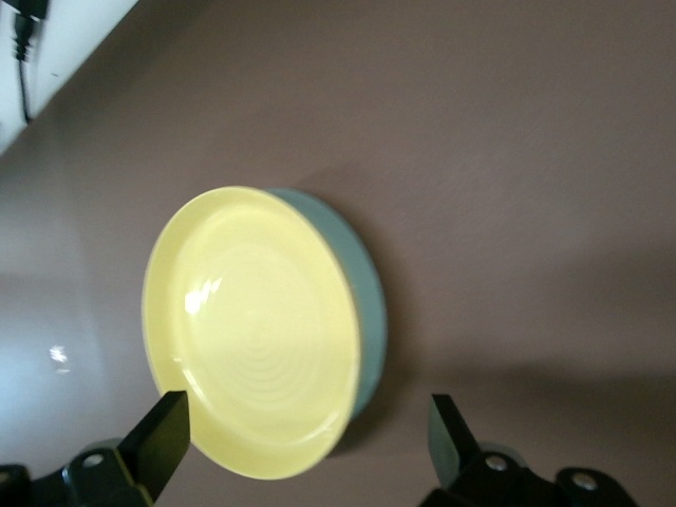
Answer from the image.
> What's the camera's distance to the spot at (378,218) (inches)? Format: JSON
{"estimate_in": 9.7}
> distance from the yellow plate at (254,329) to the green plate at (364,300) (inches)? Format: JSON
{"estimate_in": 3.5}
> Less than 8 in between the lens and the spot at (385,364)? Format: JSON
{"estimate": false}
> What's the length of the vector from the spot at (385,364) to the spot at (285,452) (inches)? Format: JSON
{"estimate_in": 3.3}
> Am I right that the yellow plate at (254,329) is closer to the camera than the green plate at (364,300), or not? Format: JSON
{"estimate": false}
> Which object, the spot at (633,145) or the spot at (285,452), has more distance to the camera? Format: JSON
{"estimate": "spot at (285,452)"}
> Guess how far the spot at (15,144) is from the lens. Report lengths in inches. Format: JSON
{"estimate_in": 19.8}
